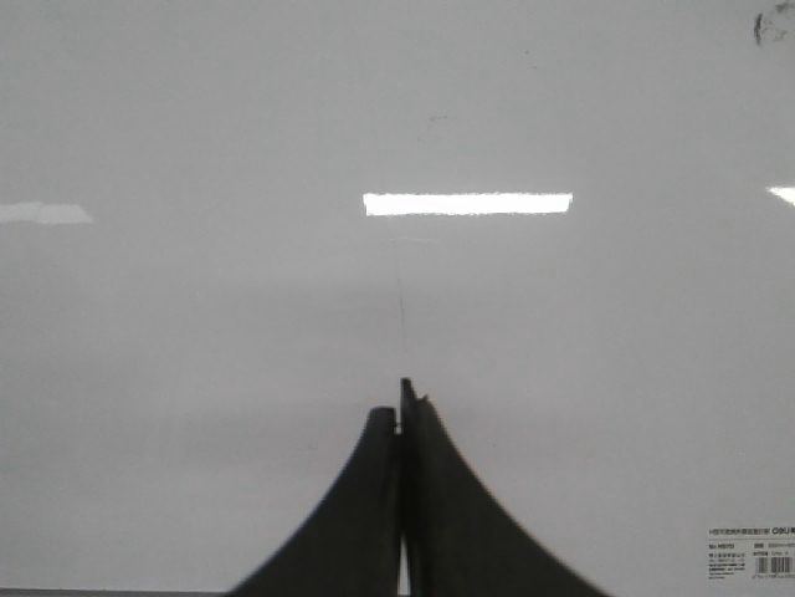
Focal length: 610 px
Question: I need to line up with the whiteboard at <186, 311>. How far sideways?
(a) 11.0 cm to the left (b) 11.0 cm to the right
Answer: (a)

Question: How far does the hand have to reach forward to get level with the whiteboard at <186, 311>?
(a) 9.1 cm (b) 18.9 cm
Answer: (b)

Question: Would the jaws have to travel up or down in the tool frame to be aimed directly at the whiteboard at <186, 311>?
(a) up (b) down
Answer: (b)

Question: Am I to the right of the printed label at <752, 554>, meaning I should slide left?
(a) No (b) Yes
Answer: (a)

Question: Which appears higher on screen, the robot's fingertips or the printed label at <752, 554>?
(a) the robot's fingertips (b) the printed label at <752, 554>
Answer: (a)

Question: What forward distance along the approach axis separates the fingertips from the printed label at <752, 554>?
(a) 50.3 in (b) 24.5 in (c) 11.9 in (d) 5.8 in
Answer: (d)

